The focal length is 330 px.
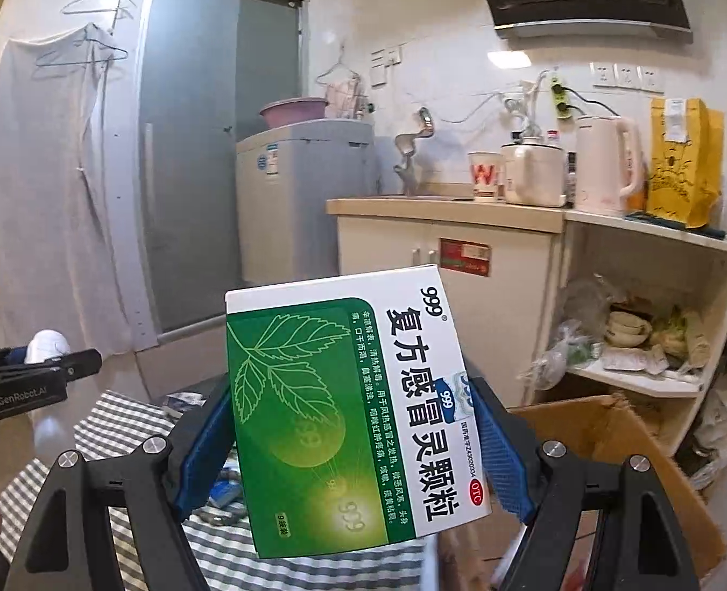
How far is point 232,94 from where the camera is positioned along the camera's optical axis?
1.26 metres

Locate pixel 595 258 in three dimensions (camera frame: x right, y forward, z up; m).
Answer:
(0.756, 0.885, 0.116)

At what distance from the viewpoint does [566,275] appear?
0.67 m

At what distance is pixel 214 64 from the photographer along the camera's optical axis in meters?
1.15

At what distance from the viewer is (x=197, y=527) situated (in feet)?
0.89

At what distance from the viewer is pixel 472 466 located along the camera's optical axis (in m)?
0.09

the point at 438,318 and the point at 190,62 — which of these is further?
the point at 190,62

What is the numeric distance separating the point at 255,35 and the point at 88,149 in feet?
3.34

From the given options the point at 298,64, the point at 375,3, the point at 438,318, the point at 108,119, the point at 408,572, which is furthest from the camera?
the point at 298,64

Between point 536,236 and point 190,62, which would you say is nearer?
point 536,236

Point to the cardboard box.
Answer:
[625, 445]

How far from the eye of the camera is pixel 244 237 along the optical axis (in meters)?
1.37

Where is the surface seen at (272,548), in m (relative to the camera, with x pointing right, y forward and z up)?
(-0.025, 0.070, -0.071)

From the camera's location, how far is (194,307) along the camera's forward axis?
1.37m

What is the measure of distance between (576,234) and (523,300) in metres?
0.21

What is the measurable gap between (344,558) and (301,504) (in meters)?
0.27

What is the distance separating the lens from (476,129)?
1067 mm

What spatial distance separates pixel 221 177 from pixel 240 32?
0.80 metres

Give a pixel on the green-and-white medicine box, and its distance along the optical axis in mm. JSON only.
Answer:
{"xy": [350, 413], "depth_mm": 92}
